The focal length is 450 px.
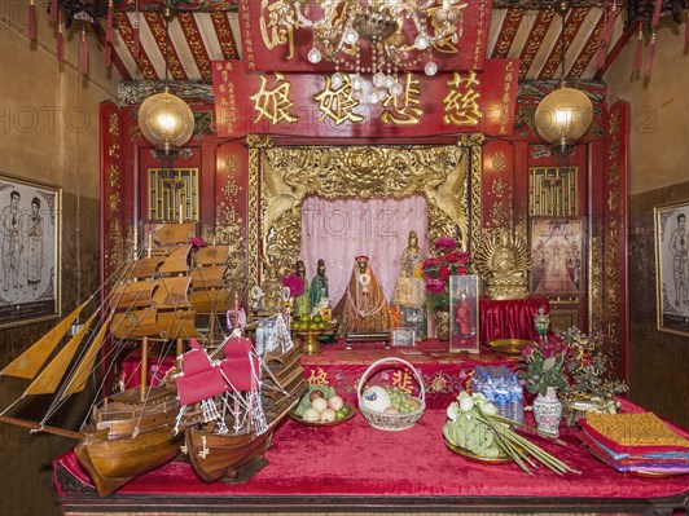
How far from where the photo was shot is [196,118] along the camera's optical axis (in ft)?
18.8

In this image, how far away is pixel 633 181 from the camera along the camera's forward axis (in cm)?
523

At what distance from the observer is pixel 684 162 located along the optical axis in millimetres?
4301

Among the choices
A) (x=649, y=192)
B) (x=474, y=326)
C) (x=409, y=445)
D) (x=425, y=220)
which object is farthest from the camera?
(x=425, y=220)

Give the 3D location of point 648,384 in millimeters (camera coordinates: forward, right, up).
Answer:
(4914, 3324, -1389)

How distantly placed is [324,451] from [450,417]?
2.34 ft

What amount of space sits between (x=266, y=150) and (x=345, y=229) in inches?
57.6

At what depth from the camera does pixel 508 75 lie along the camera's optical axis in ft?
17.0

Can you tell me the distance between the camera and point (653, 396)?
189 inches

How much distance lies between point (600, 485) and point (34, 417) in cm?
432

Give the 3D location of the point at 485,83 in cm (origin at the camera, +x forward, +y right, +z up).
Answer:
(523, 163, 203)

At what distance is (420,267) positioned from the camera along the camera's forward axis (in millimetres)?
5339

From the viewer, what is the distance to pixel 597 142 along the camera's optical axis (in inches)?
223

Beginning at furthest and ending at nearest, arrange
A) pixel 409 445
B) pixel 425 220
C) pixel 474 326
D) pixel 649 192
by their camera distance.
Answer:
pixel 425 220, pixel 649 192, pixel 474 326, pixel 409 445

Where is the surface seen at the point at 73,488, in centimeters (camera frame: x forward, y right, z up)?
(207, -124, -105)

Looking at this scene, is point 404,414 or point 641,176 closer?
point 404,414

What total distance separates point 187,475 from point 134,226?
13.9 ft

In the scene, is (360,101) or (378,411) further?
(360,101)

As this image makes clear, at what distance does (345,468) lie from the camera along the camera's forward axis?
2213 mm

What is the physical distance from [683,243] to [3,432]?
6.03 metres

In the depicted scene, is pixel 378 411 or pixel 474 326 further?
pixel 474 326

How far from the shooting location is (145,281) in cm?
250

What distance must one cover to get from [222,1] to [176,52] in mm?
1123
